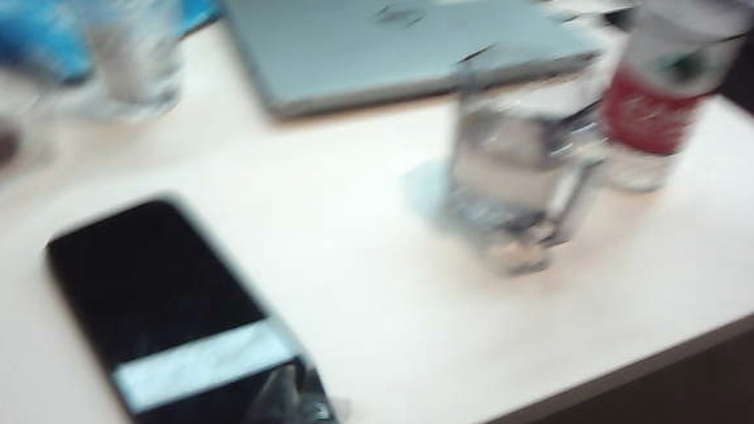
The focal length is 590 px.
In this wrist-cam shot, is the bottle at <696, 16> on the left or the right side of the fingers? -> Right.
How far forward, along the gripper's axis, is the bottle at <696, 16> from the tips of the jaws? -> Roughly 27.8 cm.
